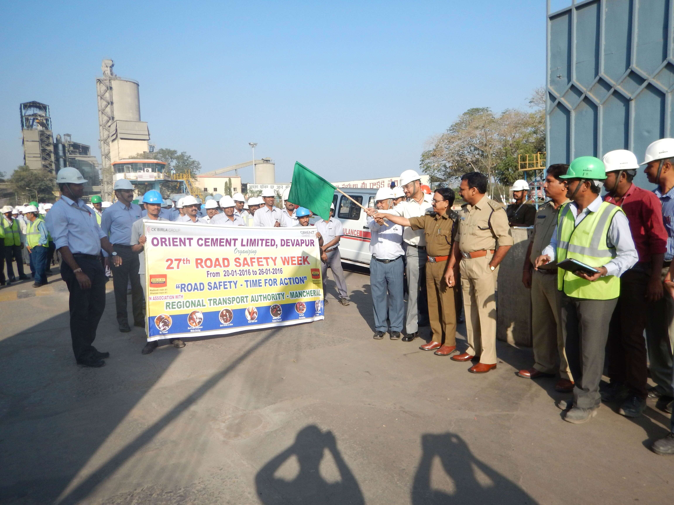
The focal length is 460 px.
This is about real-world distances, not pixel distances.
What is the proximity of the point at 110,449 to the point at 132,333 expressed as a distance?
3.54 m

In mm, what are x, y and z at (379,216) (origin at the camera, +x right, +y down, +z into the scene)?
(523, -443, 5605)

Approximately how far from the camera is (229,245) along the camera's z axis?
21.0 feet

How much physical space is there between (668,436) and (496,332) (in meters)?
2.81

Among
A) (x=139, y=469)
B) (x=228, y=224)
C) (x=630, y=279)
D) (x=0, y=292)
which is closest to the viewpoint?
(x=139, y=469)

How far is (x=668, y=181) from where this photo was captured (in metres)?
3.94

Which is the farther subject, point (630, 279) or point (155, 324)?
point (155, 324)

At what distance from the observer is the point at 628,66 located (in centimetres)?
595

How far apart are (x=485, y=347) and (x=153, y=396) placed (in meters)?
3.51

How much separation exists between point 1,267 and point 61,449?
10.8m

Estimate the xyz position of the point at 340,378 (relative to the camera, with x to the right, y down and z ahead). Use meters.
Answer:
(0.04, 1.35, 4.93)

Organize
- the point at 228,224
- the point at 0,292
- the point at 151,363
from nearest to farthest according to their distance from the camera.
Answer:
the point at 151,363 → the point at 228,224 → the point at 0,292

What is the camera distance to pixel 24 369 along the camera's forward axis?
5434 mm

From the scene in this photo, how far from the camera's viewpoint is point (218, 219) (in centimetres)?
952

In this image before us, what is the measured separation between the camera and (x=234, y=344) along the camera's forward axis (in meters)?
6.17

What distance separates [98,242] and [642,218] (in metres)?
5.75

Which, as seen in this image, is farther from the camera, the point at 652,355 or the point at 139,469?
the point at 652,355

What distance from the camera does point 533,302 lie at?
15.7 feet

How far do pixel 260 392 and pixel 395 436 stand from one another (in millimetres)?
1517

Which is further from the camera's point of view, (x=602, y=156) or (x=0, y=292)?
(x=0, y=292)

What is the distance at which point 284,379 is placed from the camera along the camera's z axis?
4.89 metres

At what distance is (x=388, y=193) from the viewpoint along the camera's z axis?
21.0ft

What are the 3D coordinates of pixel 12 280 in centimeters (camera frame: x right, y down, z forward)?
(-892, 77, 1258)
